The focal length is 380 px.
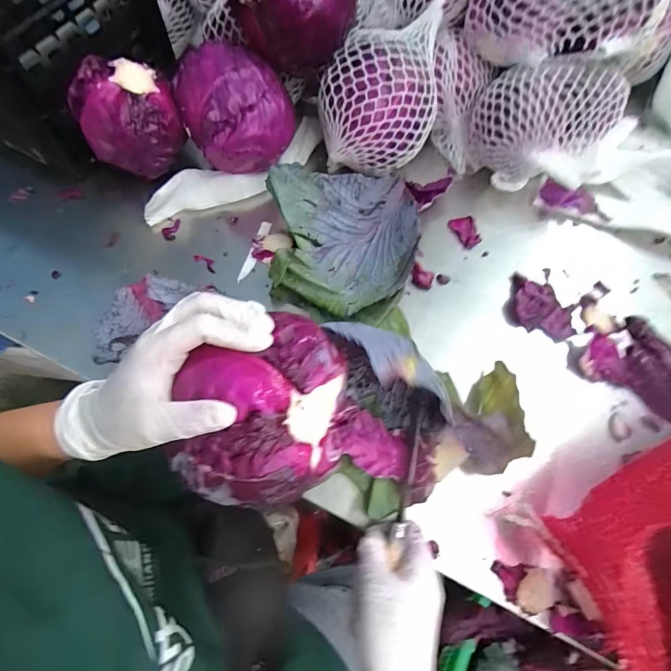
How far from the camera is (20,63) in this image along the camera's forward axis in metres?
0.398

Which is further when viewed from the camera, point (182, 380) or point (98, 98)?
point (98, 98)

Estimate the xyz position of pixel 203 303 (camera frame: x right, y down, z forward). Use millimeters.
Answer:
(-85, -21, 248)

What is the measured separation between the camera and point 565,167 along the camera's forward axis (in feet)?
1.498

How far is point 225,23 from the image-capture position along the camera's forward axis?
18.68 inches

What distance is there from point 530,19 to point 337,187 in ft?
0.844

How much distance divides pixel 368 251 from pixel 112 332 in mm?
282

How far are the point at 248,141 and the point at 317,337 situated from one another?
0.892ft

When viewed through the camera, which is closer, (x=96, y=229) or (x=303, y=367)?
(x=303, y=367)

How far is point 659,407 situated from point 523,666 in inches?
30.94

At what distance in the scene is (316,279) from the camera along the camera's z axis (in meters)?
0.419

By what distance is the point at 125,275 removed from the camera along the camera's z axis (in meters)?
0.435

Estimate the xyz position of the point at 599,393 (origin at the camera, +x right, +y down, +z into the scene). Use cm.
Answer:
(27.5, 6.1, 39.8)

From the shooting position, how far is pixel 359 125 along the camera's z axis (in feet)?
1.364

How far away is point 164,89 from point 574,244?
0.513 meters

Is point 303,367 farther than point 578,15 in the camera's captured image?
No

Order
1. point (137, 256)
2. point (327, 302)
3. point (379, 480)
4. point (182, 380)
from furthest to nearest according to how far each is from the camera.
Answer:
point (137, 256)
point (327, 302)
point (379, 480)
point (182, 380)

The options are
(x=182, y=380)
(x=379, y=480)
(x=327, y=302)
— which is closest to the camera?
(x=182, y=380)

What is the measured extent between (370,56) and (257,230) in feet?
0.713

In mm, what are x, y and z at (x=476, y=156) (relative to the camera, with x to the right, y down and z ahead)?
(180, -230, 496)

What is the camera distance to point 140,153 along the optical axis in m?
0.429

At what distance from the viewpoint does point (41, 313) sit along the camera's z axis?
41.8 cm

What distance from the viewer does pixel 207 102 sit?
400mm
